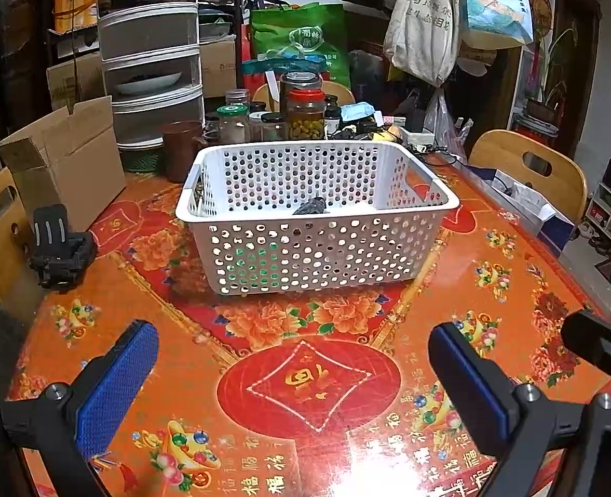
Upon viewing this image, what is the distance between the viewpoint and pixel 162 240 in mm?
458

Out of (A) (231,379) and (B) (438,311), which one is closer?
(A) (231,379)

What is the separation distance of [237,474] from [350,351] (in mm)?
171

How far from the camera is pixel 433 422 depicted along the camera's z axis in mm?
255

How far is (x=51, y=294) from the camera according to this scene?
34.5cm

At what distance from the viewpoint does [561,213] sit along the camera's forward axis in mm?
633

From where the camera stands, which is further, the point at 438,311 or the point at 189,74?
the point at 189,74

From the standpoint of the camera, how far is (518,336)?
12.84 inches

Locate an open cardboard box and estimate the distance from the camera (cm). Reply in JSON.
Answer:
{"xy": [64, 162], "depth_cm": 38.0}

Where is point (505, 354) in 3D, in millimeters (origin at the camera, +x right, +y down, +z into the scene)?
(237, 129, 308)

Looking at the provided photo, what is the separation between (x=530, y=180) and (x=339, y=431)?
855 mm

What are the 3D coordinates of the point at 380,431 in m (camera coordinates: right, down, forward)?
(0.070, 0.168, 0.253)

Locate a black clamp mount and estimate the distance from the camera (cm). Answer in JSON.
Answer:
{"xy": [58, 251], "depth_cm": 34.5}

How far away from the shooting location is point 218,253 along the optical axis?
1.038 feet

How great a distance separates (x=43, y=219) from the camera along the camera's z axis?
339 mm

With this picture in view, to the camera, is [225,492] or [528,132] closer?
[225,492]

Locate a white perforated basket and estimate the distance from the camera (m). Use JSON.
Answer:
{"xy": [318, 240], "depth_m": 0.316}

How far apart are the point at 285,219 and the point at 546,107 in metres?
2.317

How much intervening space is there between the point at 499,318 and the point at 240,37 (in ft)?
3.759

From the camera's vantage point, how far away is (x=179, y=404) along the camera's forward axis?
0.263 m
